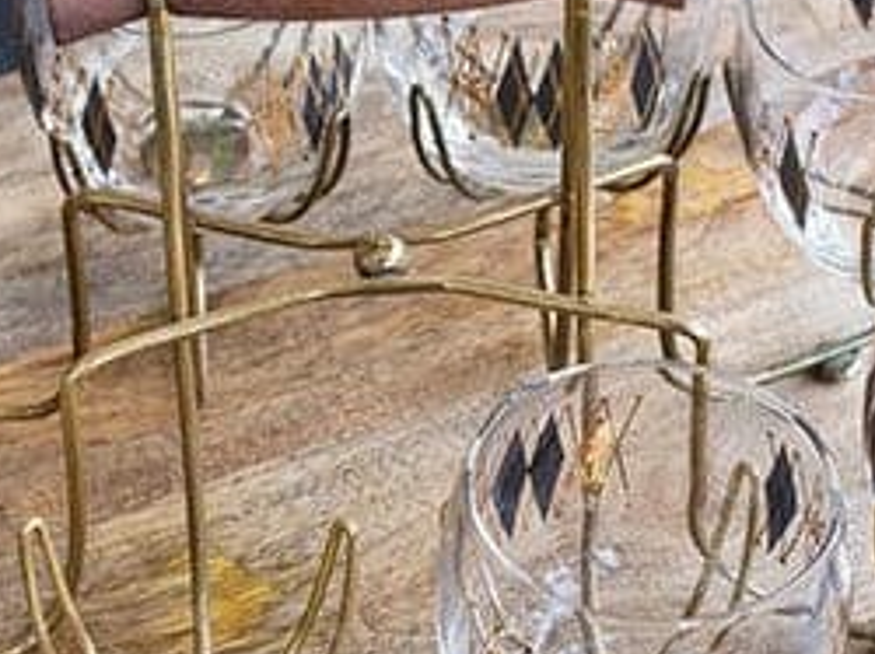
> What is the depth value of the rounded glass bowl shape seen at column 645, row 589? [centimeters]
Looking through the camera, the rounded glass bowl shape seen at column 645, row 589 is about 108.6 centimeters away.
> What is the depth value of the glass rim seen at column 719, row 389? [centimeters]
Looking through the camera, the glass rim seen at column 719, row 389 is about 106.0 centimeters away.
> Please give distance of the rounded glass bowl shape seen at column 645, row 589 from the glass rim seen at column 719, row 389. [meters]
The distance of the rounded glass bowl shape seen at column 645, row 589 from the glass rim seen at column 719, row 389 is about 0.046 meters.
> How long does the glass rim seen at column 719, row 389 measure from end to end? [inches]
The longest measurement of the glass rim seen at column 719, row 389 is around 2.6 inches.
